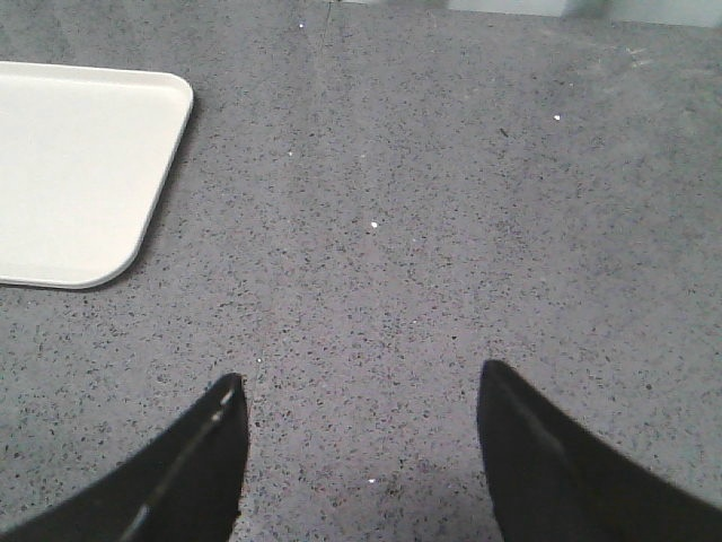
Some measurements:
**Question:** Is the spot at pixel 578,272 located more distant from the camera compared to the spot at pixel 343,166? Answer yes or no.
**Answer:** no

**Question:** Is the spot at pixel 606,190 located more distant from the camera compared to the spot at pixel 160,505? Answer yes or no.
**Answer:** yes

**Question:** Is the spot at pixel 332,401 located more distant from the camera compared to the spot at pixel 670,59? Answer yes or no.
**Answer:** no

